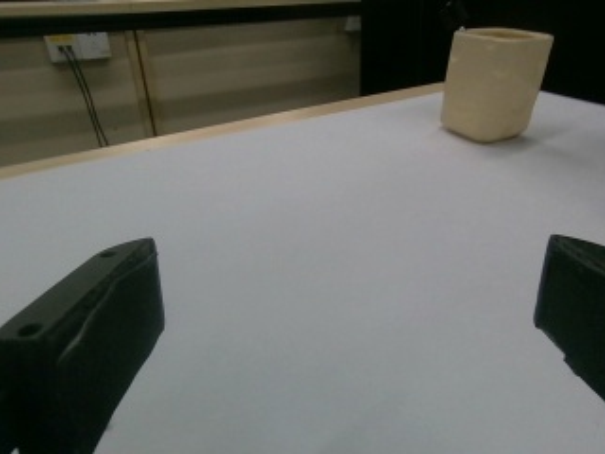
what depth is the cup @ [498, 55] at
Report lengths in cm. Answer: about 40.7 centimeters
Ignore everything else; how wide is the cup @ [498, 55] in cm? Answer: about 9.8 centimeters
